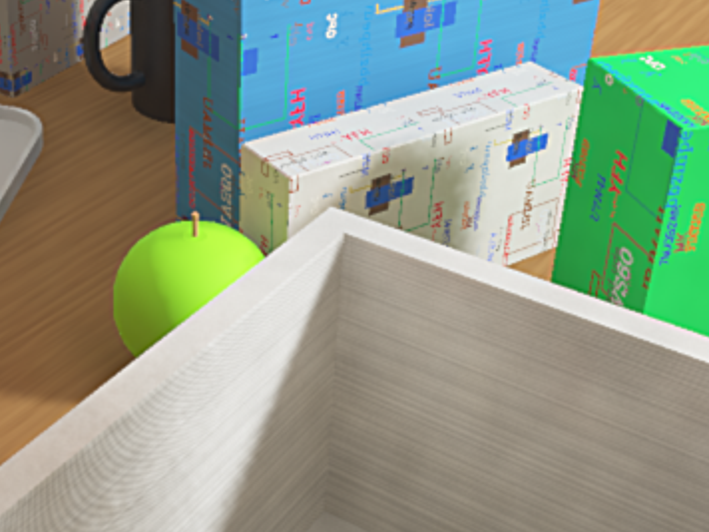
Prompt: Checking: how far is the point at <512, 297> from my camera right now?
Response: Around 37.6 centimetres.

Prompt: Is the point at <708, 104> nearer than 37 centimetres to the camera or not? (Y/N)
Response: N.

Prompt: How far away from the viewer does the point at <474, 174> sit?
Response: Around 56.6 centimetres.

